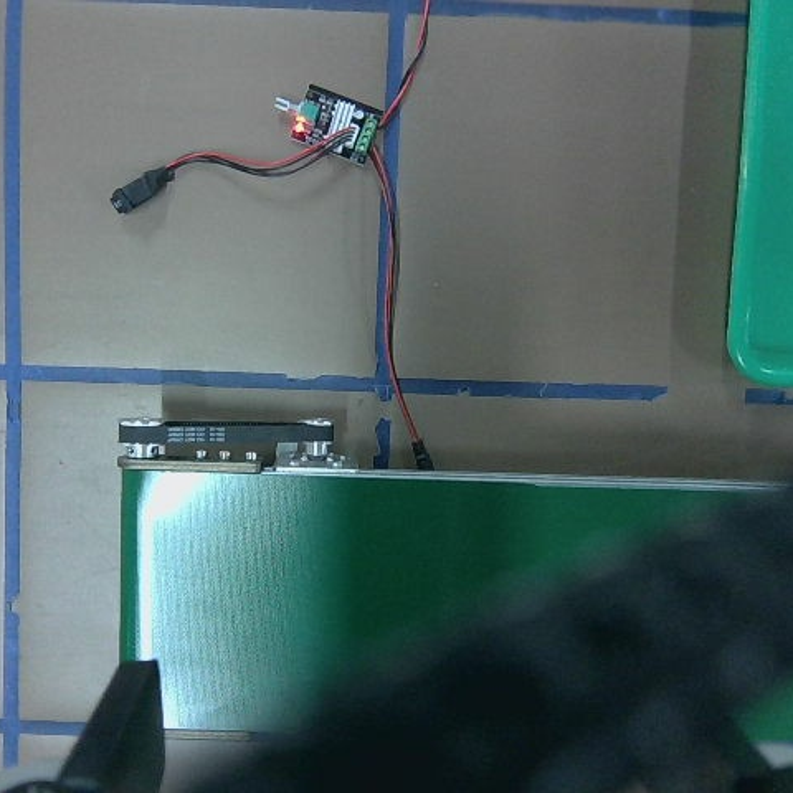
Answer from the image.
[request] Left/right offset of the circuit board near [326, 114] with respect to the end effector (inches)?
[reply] Left 0.6 inches
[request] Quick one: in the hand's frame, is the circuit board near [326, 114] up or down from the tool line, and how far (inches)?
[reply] Up 7.8 inches
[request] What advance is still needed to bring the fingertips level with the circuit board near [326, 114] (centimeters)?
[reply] 34.3 centimeters
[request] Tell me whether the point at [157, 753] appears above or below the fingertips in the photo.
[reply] Below
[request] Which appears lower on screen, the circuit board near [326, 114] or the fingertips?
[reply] The fingertips
